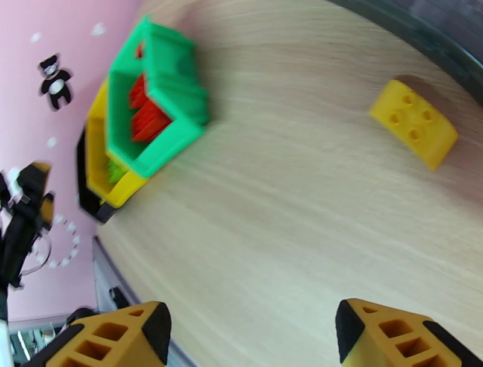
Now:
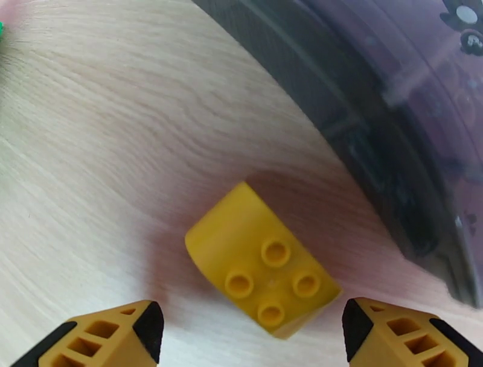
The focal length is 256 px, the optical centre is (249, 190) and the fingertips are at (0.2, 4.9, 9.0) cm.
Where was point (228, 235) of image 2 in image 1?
[387, 99]
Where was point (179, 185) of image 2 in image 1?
[361, 90]
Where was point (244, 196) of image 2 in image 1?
[393, 83]
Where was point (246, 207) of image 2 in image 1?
[393, 87]
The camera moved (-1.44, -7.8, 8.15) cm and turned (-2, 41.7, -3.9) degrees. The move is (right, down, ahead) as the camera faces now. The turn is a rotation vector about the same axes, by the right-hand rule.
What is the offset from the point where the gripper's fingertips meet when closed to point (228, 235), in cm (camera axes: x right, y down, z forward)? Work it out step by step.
Same point in image 1: (387, 99)
Lens distortion: too large to triangulate
Estimated depth ~ 8.4 cm
Right of the camera = (x - centre x) * depth / focal length = (228 - 249) * 8.4 / 256 = -0.7 cm
Down from the camera = (y - centre y) * depth / focal length = (235 - 190) * 8.4 / 256 = 1.5 cm
Offset = (right, down, depth) - fingertips = (-0.7, 1.5, 8.4) - (0.2, 4.9, 9.0) = (-0.9, -3.4, -0.6) cm
Between the fingers? no
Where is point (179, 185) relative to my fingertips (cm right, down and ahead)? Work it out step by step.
Same point in image 1: (361, 90)
Lens distortion: too large to triangulate
Estimated depth ~ 9.9 cm
Right of the camera = (x - centre x) * depth / focal length = (179 - 249) * 9.9 / 256 = -2.7 cm
Down from the camera = (y - centre y) * depth / focal length = (185 - 190) * 9.9 / 256 = -0.2 cm
Offset = (right, down, depth) - fingertips = (-2.7, -0.2, 9.9) - (0.2, 4.9, 9.0) = (-2.9, -5.1, 0.9) cm
Between the fingers? no
